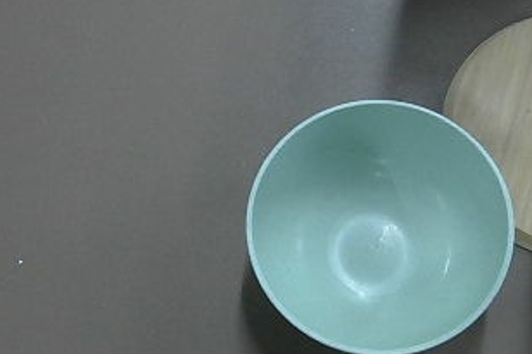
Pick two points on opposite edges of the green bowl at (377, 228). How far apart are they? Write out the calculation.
True span: about 13.5 cm
Edges: (246, 228), (513, 228)
Span in the image = 513 - 246 = 267 px
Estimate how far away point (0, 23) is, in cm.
51.7
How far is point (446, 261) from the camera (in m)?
0.43
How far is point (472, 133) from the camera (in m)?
0.47
